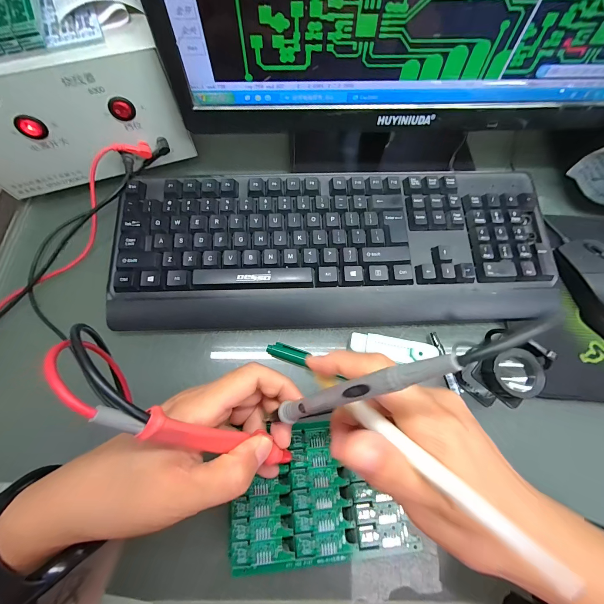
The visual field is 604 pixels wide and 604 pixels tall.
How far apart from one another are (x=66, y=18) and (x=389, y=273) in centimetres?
35.8

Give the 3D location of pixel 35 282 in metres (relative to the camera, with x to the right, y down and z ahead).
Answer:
(-0.271, -0.020, 0.280)

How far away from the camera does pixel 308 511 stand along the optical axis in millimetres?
195

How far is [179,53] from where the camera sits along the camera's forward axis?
0.751ft

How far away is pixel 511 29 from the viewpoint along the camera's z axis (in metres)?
0.224

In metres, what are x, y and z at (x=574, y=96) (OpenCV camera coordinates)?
(0.263, -0.198, 0.266)

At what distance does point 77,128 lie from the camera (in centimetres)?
26.8

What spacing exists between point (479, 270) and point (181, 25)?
0.331m

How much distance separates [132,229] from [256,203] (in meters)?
0.125

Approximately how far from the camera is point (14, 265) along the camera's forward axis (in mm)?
292

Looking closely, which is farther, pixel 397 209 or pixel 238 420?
pixel 397 209

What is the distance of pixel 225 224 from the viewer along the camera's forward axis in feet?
0.896

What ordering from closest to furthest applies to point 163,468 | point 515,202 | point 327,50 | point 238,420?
point 163,468
point 238,420
point 327,50
point 515,202

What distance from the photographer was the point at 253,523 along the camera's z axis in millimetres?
192

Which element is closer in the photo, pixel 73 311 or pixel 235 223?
pixel 235 223

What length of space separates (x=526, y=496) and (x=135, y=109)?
0.416 m

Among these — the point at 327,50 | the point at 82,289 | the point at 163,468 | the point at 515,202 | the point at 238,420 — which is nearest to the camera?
the point at 163,468

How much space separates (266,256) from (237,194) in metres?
0.077

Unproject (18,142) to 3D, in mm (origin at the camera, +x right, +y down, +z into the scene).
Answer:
(-268, -151, 261)

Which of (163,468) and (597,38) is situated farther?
(597,38)

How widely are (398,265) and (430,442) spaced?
0.175m

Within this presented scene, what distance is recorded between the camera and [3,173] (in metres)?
0.287

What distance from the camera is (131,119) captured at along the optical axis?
0.907 feet
